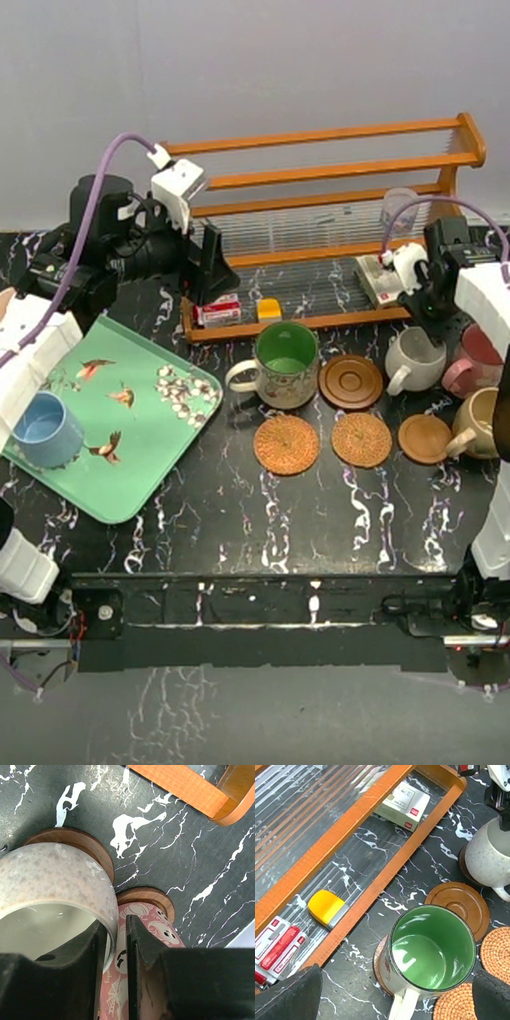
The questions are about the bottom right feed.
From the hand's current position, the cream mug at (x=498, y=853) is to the right.
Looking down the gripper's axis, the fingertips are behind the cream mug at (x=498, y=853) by two hundred eighty-five millimetres.
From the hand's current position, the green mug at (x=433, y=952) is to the right.
